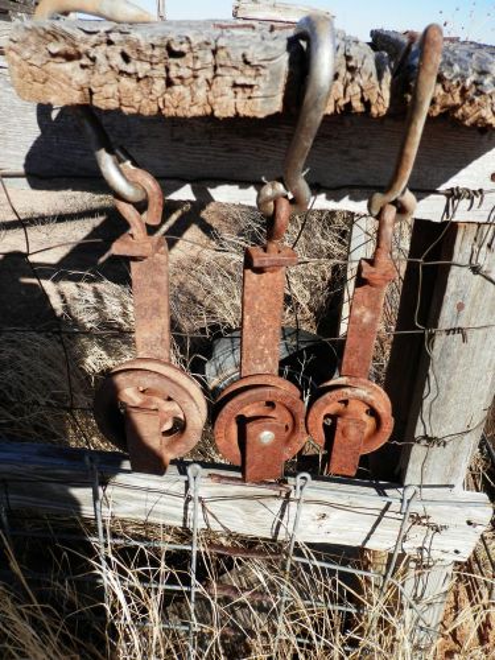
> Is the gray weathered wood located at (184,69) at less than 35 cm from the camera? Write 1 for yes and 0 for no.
0
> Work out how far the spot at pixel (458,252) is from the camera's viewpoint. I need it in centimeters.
102.6
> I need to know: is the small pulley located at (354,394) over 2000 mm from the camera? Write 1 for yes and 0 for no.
0
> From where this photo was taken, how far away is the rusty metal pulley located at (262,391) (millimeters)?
942
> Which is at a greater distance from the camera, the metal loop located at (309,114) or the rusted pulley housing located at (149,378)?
rusted pulley housing
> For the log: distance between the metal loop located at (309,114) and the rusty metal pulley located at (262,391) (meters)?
0.332
